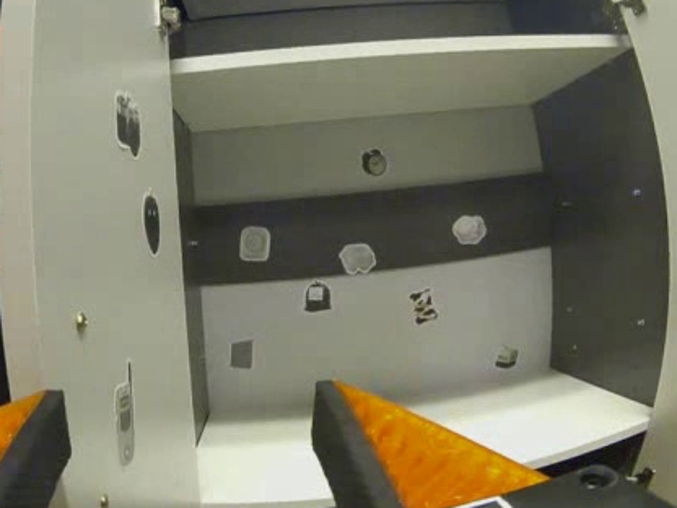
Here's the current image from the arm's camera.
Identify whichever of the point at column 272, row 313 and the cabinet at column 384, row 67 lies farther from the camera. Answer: point at column 272, row 313
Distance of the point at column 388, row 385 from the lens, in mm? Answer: 675
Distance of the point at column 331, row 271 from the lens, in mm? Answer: 640
